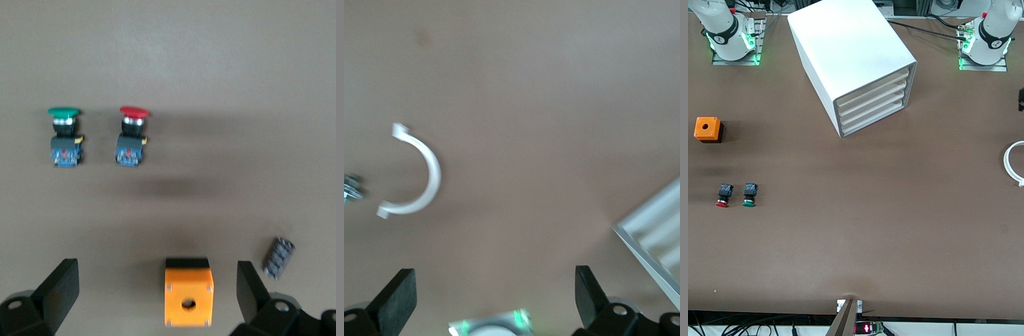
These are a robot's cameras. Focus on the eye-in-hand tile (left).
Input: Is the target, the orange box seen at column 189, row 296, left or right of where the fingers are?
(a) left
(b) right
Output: b
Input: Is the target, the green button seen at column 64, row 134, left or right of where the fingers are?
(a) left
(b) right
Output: a
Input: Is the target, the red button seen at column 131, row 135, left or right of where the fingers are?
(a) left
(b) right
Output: a
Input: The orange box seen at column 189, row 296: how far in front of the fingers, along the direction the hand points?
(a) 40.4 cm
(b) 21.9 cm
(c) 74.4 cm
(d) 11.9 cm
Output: b
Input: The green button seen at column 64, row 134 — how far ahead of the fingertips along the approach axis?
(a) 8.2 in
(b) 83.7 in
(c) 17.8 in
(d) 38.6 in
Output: a
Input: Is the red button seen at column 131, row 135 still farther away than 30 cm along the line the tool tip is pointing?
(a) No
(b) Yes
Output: a
